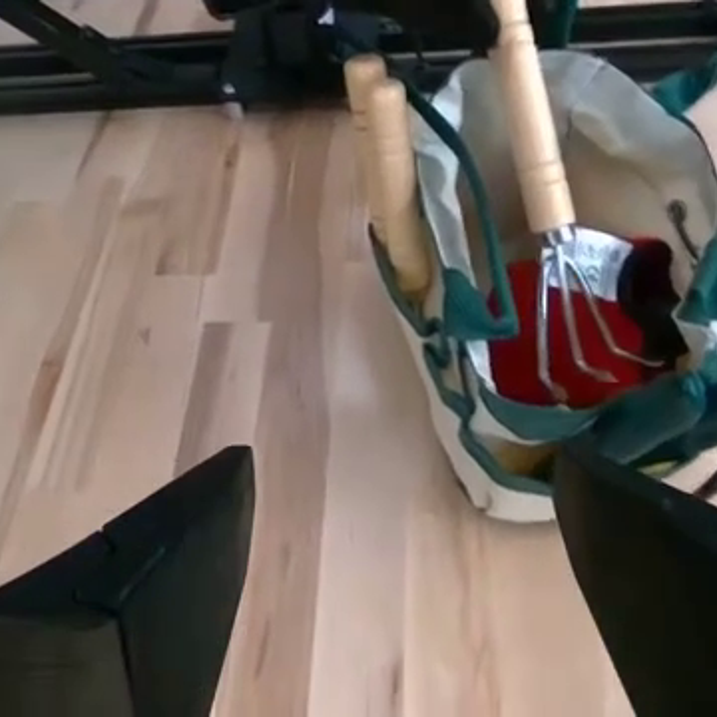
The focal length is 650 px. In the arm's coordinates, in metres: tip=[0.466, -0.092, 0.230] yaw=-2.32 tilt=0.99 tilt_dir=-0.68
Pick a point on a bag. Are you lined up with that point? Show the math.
Bag: pixel (636, 156)
Spot straight below the gripper: (433, 691)
Error right in the image ≈ 0.108 m
Error up in the image ≈ 0.199 m
Image right, in the arm's axes = (cos(yaw), sin(yaw)) = (cos(-2.32), sin(-2.32)) = (-0.681, -0.732)
Image up, in the arm's axes = (-sin(yaw), cos(yaw)) = (0.732, -0.681)
Move = error right × image right + error up × image up = 0.108 × (-0.681, -0.732) + 0.199 × (0.732, -0.681) = (0.072, -0.215) m
Goal = tip + move = (0.466, -0.092) + (0.072, -0.215) = (0.538, -0.307) m
Distance to move = √(0.072² + (-0.215)²) = 0.227 m
Lined up (within 0.02 m)? 0.227 ≥ 0.02, so no
